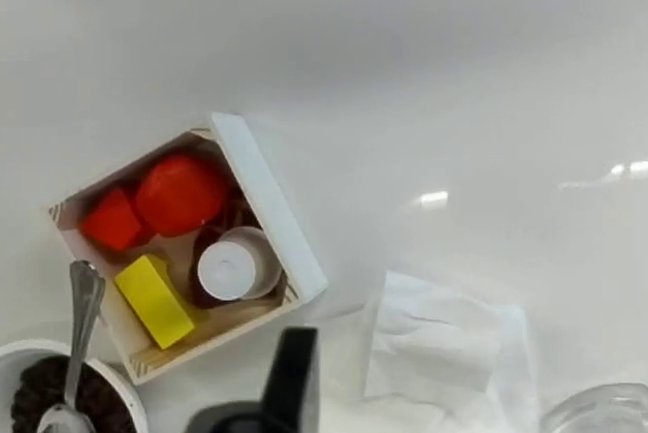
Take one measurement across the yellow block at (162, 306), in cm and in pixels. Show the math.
True span ≈ 6.1 cm
Edges: (132, 262), (183, 336)
Span in pixels = √((183 − 132)² + (336 − 262)²) = 90 px
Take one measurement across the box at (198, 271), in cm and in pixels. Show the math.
True span ≈ 13.3 cm
Edges: (140, 157), (233, 337)
Span in pixels = √((233 − 140)² + (337 − 157)²) = 203 px
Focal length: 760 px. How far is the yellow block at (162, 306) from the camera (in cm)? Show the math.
Distance = focal length × true span ÷ span in pixels = 760 × 6.1 ÷ 90 = 51.5 cm
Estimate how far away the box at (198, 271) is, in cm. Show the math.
Distance = focal length × true span ÷ span in pixels = 760 × 13.3 ÷ 203 = 49.8 cm
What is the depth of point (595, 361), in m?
0.509
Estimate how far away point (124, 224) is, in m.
0.498
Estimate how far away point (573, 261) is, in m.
0.501
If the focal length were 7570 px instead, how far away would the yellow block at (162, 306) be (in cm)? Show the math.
Distance = focal length × true span ÷ span in pixels = 7570 × 6.1 ÷ 90 = 513.1 cm
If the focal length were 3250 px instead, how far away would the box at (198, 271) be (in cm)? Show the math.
Distance = focal length × true span ÷ span in pixels = 3250 × 13.3 ÷ 203 = 212.9 cm
